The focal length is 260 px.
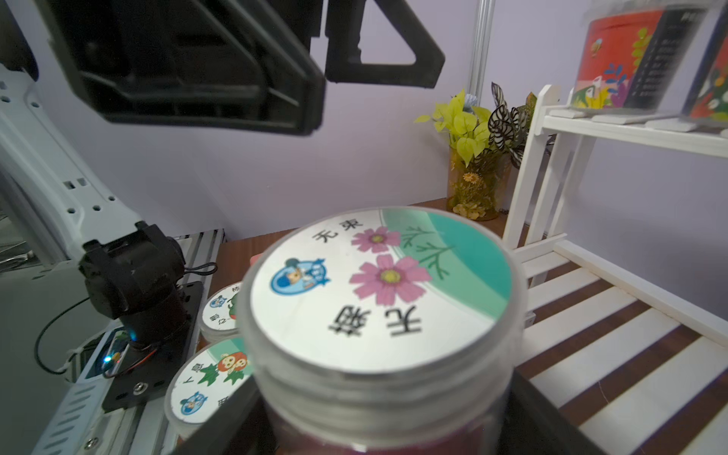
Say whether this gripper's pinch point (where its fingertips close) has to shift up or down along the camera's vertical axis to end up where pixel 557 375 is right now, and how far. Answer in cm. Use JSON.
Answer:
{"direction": "down", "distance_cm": 4.7}

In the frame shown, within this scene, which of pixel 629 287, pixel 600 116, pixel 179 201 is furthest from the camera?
pixel 179 201

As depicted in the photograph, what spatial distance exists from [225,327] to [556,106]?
1.287 feet

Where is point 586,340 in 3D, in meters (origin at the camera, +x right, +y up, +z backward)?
(0.180, -0.090, -0.219)

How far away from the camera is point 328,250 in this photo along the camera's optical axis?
0.078m

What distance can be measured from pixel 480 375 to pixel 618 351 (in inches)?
8.95

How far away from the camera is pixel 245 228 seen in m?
0.671

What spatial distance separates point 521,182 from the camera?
24.9cm

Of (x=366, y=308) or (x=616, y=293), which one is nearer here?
(x=366, y=308)

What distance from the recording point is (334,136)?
2.124 feet

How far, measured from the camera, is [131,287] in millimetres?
294

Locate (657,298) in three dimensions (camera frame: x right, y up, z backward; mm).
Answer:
(256, -59, -232)

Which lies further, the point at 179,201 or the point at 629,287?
the point at 179,201

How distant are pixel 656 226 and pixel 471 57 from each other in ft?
1.800

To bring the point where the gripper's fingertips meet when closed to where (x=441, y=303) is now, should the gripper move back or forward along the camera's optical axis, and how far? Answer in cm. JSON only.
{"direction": "back", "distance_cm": 3.4}

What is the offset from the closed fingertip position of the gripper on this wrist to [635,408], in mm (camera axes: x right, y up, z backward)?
(160, -56, -68)

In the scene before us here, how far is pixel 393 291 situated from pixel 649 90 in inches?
9.35

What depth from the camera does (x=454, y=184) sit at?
70.3 cm

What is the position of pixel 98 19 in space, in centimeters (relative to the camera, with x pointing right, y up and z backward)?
(-8.2, 5.8, -7.5)

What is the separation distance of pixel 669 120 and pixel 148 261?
49.8 cm

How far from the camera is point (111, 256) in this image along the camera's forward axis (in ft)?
0.944

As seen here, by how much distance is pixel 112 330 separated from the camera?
0.395m

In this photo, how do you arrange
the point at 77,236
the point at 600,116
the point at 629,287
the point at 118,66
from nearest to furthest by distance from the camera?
1. the point at 118,66
2. the point at 600,116
3. the point at 629,287
4. the point at 77,236

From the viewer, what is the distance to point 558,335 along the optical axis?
0.211 m

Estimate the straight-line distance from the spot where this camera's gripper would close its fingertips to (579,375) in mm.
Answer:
171

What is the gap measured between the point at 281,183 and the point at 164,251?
354 mm

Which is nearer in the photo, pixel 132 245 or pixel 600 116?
pixel 600 116
